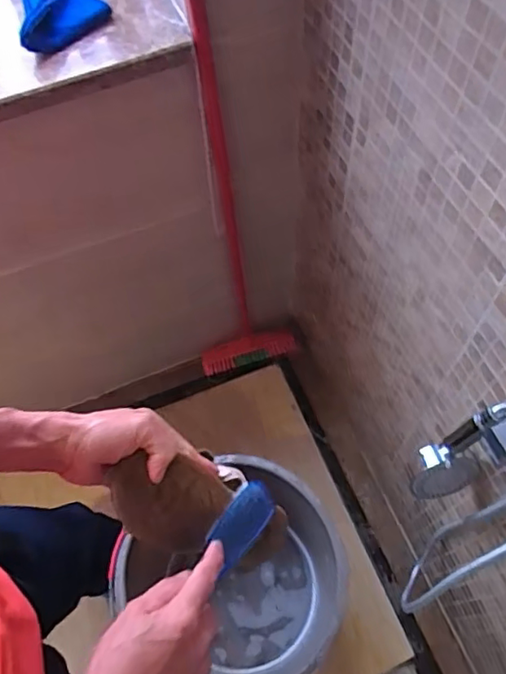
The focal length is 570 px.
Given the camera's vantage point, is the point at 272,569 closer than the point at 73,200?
Yes

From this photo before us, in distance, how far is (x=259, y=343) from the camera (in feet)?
4.863

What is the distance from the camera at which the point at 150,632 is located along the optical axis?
427mm

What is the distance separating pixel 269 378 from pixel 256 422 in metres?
0.115

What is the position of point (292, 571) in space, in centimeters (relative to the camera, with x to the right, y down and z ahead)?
(5.4, 33.0, 79.7)

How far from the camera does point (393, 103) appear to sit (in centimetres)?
63.4

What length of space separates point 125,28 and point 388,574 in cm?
113.2

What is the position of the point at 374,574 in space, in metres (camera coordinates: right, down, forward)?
(0.255, 0.501, 1.197)

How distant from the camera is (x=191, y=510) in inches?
20.97

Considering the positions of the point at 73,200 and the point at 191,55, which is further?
the point at 73,200

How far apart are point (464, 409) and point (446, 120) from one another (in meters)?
0.373

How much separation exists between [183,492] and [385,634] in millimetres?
842

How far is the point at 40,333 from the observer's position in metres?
1.114

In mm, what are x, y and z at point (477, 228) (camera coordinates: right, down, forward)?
(224, -108, 569)

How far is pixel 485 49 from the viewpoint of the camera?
0.458 metres

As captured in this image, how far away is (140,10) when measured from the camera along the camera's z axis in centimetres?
72.0

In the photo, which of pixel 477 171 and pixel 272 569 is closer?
pixel 477 171

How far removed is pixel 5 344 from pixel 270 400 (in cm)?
63.3

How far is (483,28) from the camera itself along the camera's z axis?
0.451 m

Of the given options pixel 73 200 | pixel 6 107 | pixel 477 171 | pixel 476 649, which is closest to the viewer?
pixel 477 171

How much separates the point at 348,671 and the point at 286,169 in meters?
0.980

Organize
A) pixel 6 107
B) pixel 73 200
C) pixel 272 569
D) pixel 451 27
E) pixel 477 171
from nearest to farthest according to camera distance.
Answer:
1. pixel 451 27
2. pixel 477 171
3. pixel 6 107
4. pixel 272 569
5. pixel 73 200

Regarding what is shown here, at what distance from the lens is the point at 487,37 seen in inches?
17.76
